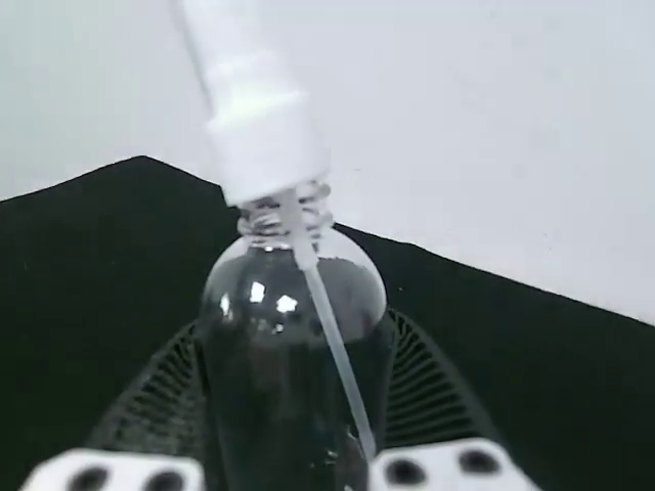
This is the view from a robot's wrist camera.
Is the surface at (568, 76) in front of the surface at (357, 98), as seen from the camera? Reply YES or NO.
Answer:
YES.
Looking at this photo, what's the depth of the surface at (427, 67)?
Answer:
Roughly 0.277m.
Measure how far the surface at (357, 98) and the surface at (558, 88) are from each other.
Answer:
Roughly 0.118m.
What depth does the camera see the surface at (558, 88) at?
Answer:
Roughly 0.252m.
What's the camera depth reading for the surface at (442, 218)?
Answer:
Roughly 0.302m.
